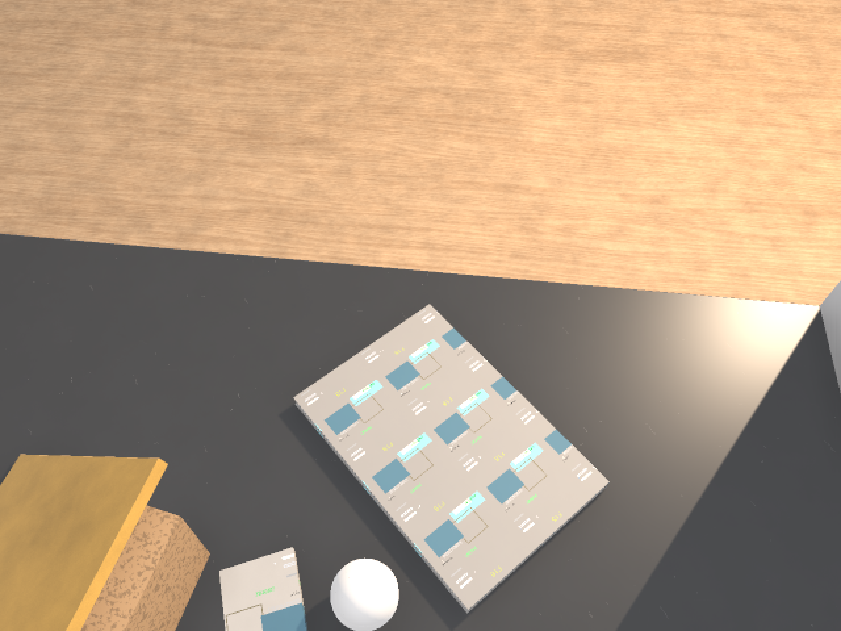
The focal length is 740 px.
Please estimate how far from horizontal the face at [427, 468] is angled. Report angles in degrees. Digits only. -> 0
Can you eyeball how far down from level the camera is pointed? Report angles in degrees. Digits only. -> 56
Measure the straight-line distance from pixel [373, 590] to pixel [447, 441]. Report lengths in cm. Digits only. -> 15.5
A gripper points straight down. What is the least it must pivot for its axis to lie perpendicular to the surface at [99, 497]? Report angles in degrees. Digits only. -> 34
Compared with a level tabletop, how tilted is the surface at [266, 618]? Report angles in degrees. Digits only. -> 12
